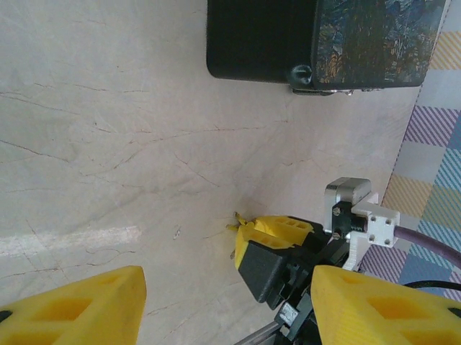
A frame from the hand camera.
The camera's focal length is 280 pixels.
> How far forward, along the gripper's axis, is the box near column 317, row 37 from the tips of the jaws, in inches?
About 4in
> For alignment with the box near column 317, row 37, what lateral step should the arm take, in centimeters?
5cm to the right
